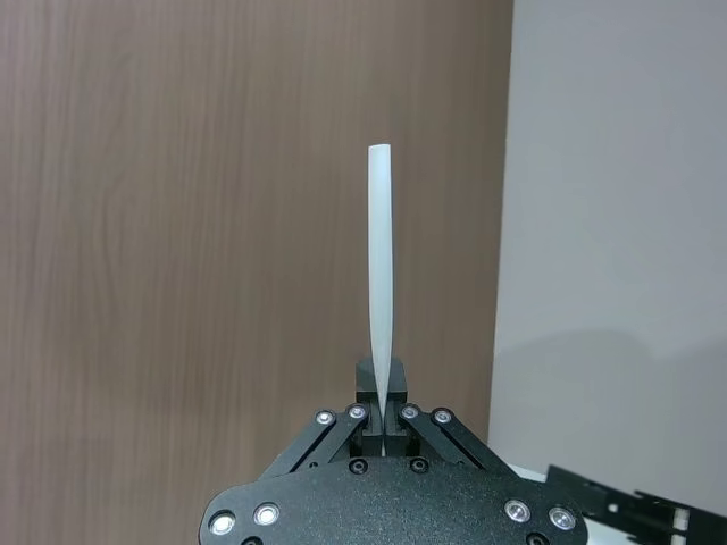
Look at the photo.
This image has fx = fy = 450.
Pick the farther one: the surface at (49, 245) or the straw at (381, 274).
surface at (49, 245)
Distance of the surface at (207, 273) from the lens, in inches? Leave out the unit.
13.8
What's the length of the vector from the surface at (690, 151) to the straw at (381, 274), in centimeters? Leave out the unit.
60.4
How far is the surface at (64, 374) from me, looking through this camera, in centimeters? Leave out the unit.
27.5
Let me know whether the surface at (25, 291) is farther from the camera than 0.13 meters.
yep
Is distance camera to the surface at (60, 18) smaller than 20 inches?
yep
